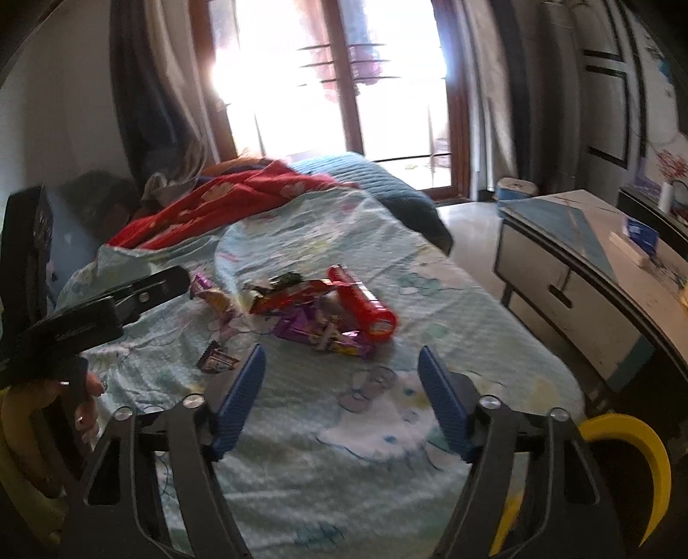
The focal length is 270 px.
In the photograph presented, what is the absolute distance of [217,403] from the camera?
0.072 meters

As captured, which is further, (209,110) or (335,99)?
(335,99)

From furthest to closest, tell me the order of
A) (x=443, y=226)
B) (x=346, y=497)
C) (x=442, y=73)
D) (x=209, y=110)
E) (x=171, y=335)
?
(x=442, y=73)
(x=209, y=110)
(x=443, y=226)
(x=171, y=335)
(x=346, y=497)

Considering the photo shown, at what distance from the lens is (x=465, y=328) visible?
0.213 m

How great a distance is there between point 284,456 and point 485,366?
16.3 cm

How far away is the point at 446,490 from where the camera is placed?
11.3 centimetres

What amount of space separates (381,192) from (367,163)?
0.388 m

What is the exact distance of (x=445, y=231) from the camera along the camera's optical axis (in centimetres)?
76.6

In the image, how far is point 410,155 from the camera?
5.617 ft

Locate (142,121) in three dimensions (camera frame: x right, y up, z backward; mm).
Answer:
(-983, 791, -833)

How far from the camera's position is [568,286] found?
0.532 metres

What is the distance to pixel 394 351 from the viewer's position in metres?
0.210

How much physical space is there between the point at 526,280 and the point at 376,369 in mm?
768

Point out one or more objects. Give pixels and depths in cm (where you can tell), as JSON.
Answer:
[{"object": "red tube", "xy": [363, 303], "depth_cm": 21.9}, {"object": "yellow-rimmed bin", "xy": [645, 464]}, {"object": "purple wrapper", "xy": [323, 333], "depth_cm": 21.1}]

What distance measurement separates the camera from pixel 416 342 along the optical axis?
212 millimetres

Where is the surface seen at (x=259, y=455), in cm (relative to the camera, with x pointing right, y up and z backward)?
(-5.7, -11.9, -14.7)

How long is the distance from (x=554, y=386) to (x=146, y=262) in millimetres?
621

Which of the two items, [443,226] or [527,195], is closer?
[443,226]
